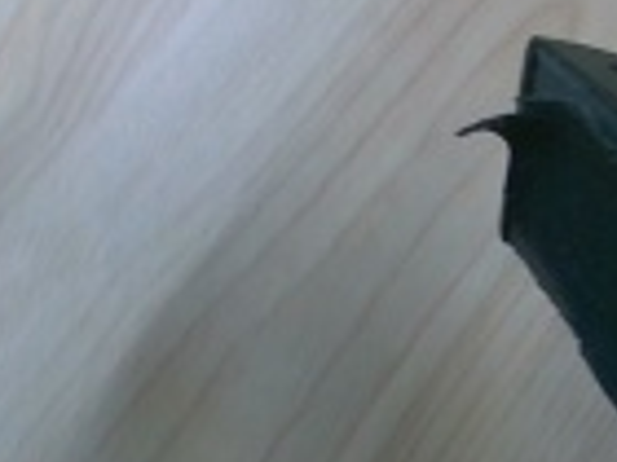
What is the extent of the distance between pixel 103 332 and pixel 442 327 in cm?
4.5

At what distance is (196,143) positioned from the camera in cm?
13.9

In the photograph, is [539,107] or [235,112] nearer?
[539,107]

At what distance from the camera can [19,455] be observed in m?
0.126

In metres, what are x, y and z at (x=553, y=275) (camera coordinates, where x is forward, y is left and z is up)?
(0.102, -0.024, -0.004)

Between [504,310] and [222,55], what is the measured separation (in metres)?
0.054

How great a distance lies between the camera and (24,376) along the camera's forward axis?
0.424 ft

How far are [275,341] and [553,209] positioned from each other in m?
0.044

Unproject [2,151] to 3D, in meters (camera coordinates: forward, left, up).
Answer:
(0.140, 0.046, 0.012)

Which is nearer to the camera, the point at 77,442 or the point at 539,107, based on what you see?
the point at 539,107

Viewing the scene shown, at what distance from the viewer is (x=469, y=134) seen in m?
0.138

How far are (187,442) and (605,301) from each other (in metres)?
0.058

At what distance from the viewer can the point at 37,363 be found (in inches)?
5.11

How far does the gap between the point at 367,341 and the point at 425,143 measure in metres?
0.029

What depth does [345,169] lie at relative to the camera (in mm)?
137

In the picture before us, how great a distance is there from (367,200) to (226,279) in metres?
0.022

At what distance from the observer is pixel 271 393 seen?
128 mm

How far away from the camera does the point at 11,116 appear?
14.2 cm

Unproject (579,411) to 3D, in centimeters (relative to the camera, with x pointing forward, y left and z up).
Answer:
(12.5, -3.2, -2.2)

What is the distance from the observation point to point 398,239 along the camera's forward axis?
0.133 meters

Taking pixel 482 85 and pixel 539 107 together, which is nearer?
pixel 539 107
